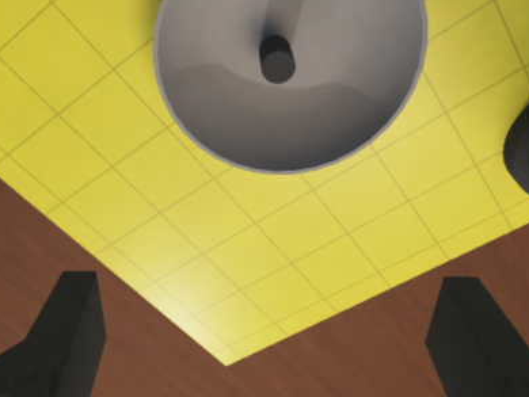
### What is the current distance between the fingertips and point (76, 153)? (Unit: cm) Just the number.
28.3

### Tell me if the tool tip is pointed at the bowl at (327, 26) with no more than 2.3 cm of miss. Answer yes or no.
No.

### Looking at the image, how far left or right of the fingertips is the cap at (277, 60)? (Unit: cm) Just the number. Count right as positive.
+1.7

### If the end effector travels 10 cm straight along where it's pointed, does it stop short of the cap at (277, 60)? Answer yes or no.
Yes.

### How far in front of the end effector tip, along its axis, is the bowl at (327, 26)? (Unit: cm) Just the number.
23.5

